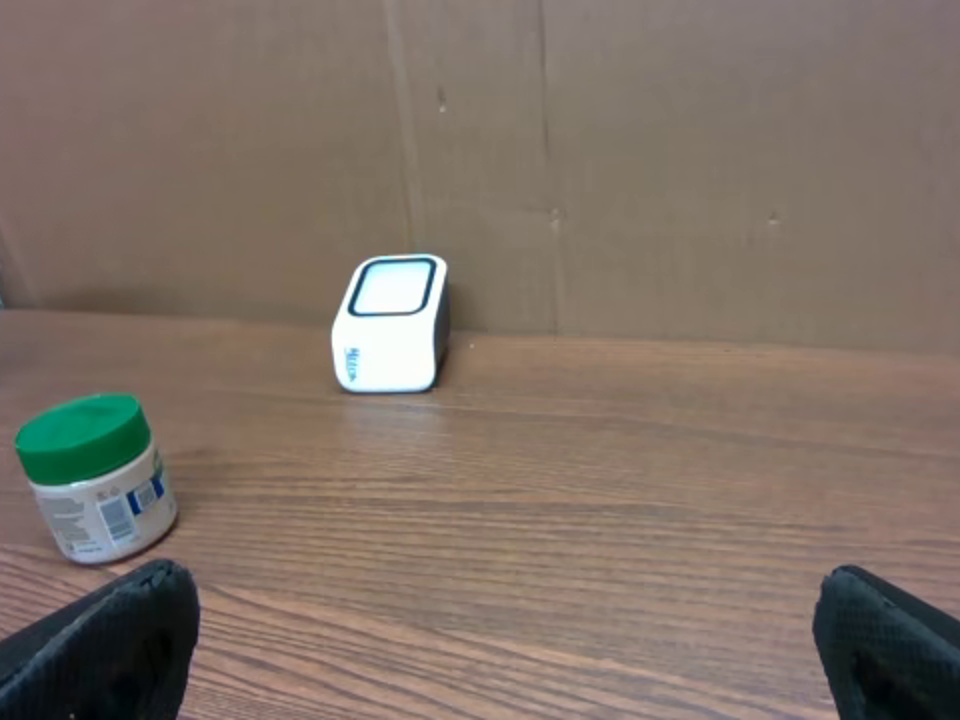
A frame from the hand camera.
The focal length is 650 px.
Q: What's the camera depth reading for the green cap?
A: 368 millimetres
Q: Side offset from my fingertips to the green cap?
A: Left by 243 millimetres
